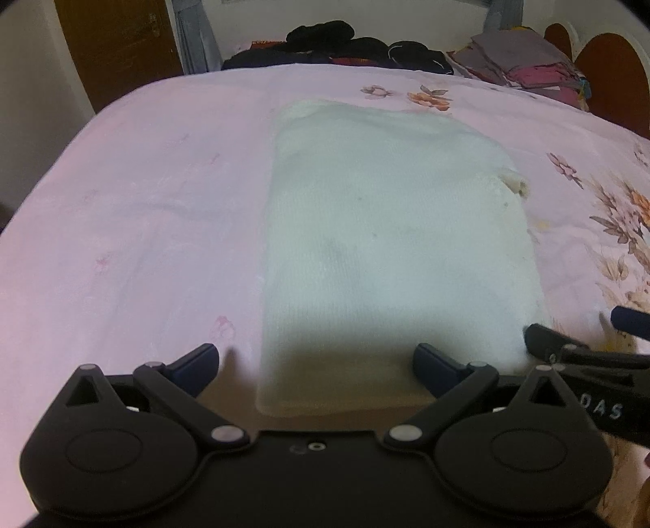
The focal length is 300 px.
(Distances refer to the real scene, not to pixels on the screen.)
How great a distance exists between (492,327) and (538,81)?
1.507 meters

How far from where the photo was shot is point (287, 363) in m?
0.138

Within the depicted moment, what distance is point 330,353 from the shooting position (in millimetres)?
139

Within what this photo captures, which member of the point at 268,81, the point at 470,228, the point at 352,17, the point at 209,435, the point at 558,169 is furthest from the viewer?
the point at 352,17

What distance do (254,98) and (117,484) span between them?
0.458 meters

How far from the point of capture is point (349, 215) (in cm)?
18.5

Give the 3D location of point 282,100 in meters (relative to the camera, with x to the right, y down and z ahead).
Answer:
(-0.047, -0.240, 0.368)

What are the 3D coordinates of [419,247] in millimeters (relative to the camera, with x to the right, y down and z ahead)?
(59, -15, 165)

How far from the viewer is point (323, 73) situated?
16.91 inches

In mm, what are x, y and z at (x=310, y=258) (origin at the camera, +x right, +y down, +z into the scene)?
(-3, -8, 167)

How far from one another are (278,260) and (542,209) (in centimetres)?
27.4

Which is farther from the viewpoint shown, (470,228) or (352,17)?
(352,17)

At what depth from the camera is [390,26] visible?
1.309m

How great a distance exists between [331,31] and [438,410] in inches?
59.45

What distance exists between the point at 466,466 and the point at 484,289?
12.6 centimetres

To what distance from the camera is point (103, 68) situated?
132.5cm

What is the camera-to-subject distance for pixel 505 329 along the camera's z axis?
0.458 feet

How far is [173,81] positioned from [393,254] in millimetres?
606

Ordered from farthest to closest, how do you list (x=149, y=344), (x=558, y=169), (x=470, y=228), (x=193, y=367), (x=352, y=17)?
(x=352, y=17) > (x=558, y=169) > (x=149, y=344) > (x=470, y=228) > (x=193, y=367)

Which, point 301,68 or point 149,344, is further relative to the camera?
point 301,68

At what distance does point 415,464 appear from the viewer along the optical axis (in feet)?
0.164

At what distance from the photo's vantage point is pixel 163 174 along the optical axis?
0.979 feet

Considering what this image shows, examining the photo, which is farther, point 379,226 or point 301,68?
point 301,68
